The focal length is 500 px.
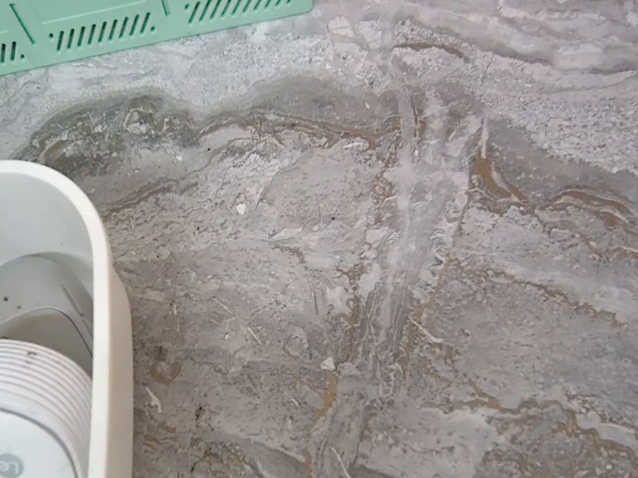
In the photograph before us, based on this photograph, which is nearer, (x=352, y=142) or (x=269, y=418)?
(x=269, y=418)

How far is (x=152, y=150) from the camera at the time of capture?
0.271 meters

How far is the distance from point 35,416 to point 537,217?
0.759 feet

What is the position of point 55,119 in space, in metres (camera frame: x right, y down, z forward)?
(-0.155, -0.065, 0.279)

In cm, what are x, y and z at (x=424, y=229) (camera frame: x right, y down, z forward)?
(4.8, -0.3, 25.3)

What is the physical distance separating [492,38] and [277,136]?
0.129m

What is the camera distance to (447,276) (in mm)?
242

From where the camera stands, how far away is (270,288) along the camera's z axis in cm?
23.8

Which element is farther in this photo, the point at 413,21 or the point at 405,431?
the point at 413,21

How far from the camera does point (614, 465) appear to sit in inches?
8.22

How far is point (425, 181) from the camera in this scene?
265mm

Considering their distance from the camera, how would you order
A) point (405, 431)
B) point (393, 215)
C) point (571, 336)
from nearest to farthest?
point (405, 431) → point (571, 336) → point (393, 215)

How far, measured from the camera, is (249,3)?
0.976 ft

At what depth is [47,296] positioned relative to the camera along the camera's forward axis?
0.191 meters

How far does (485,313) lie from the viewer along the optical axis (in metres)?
0.235

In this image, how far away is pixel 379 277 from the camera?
0.791 ft

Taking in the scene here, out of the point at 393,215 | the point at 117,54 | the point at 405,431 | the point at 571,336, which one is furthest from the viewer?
the point at 117,54

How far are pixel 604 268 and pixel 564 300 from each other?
0.079 ft

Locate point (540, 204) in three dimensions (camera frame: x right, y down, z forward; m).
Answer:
(0.103, -0.013, 0.260)

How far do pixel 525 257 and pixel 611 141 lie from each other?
0.246 feet

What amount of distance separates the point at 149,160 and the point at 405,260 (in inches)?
5.68

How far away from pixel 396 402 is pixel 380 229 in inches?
3.09
